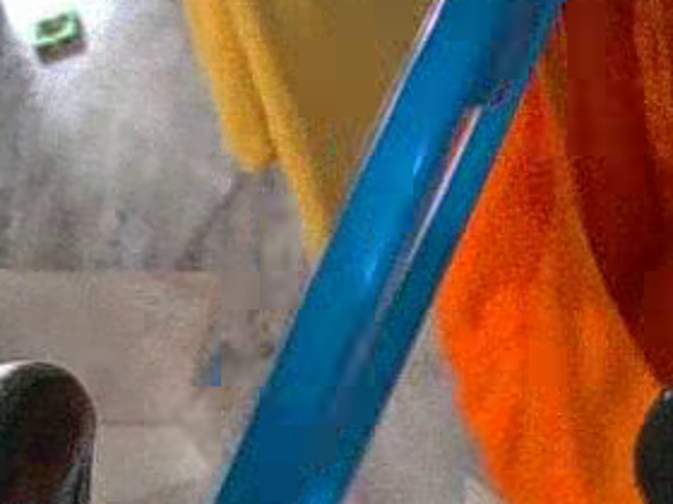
Between point [248, 272] and point [332, 471], the nearer to the camera turns out to be point [332, 471].
The range from the camera to point [195, 380] is 1.026 m.
Point [157, 440] has a depth from the camera of 0.998 m.
Looking through the camera, point [407, 248] is about 0.117 m away.
The depth of point [162, 421] exceeds that of point [479, 118] by 0.878 m.
The real-world distance between point [479, 118] and point [157, 440] is approximately 0.919 m.
